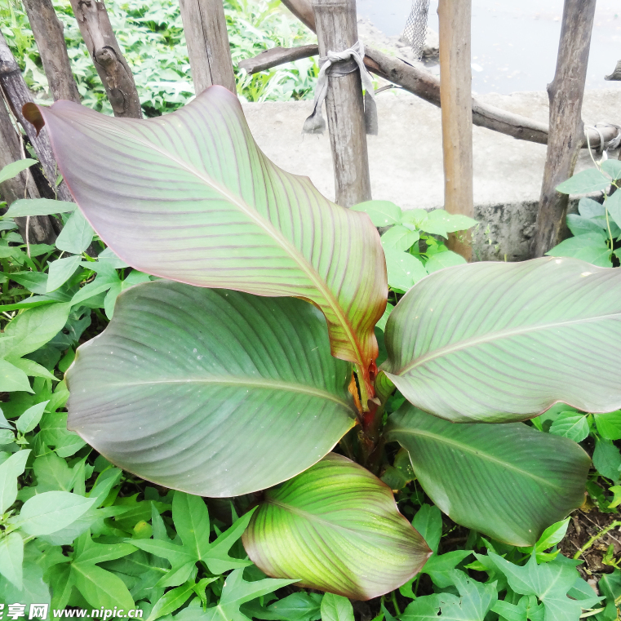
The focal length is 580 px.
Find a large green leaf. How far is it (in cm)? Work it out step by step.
Position in the image: (220, 210)
Edge pixels: (30, 110), (383, 301)
Apparent size = √((383 - 30)² + (301 - 110)²) = 401 px
Actual size ≈ 48.2 cm
Depth = focal length × actual size / apparent size = 580 × 48.2 / 401 = 69.7 cm
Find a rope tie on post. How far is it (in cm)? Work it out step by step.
Position in the image: (342, 69)
Edge pixels: (322, 131), (357, 41)
Apparent size = √((357 - 322)² + (131 - 41)²) = 97 px
Actual size ≈ 15.9 cm
Depth = focal length × actual size / apparent size = 580 × 15.9 / 97 = 95.1 cm
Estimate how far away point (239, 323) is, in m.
0.729
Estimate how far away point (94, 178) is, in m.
0.630
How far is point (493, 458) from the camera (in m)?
0.805
